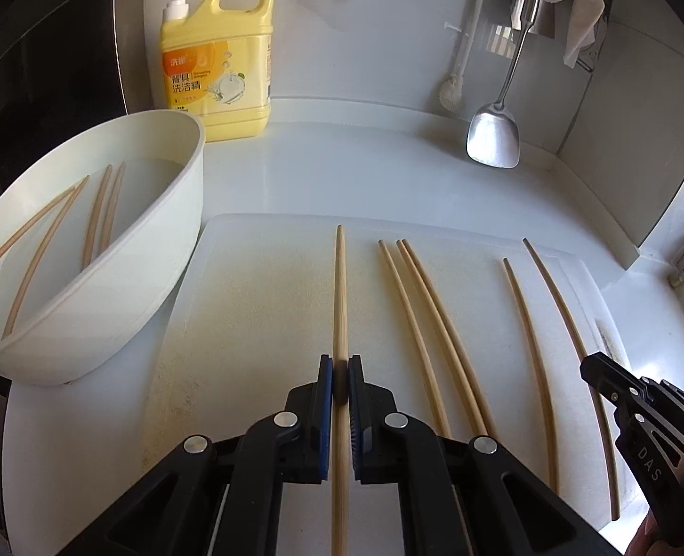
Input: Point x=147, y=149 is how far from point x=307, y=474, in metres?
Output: 0.334 metres.
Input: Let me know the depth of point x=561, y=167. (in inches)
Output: 16.5 inches.
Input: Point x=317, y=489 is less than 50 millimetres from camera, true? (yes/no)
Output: No.
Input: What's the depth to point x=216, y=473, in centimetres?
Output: 5.9 centimetres.
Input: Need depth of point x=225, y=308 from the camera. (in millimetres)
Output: 164 millimetres.
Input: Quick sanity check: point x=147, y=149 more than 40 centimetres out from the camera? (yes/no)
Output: No.
